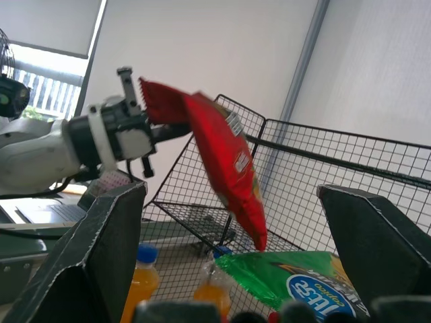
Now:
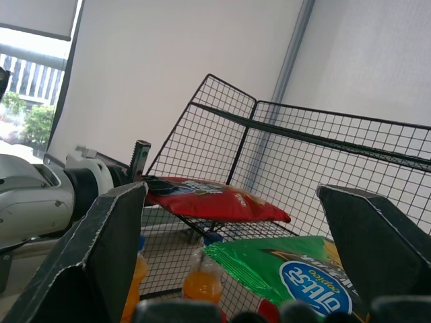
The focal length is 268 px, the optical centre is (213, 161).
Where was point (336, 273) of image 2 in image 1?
[341, 288]
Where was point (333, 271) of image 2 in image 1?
[338, 286]
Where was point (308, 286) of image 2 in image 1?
[314, 298]
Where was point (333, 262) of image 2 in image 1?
[338, 278]
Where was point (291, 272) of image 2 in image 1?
[297, 285]
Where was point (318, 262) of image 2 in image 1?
[323, 276]
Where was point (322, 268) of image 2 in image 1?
[328, 283]
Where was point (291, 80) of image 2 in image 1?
[300, 98]
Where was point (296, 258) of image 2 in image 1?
[303, 272]
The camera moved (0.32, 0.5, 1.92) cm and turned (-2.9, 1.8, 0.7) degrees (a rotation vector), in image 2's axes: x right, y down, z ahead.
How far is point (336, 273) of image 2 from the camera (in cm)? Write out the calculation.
Same point in image 1: (341, 288)
Lens distortion: small
Corrected for the turn = (341, 288) rotated by (2.9, -1.8, -0.7) degrees = (330, 269)
Shift in x = 330 - 336 = -6 px, too small to triangulate
Estimated depth ≈ 22.2 cm
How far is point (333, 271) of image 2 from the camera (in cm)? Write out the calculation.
Same point in image 1: (338, 286)
Lens distortion: small
Corrected for the turn = (338, 286) rotated by (2.9, -1.8, -0.7) degrees = (327, 267)
Shift in x = 327 - 333 = -6 px, too small to triangulate
Estimated depth ≈ 22.4 cm
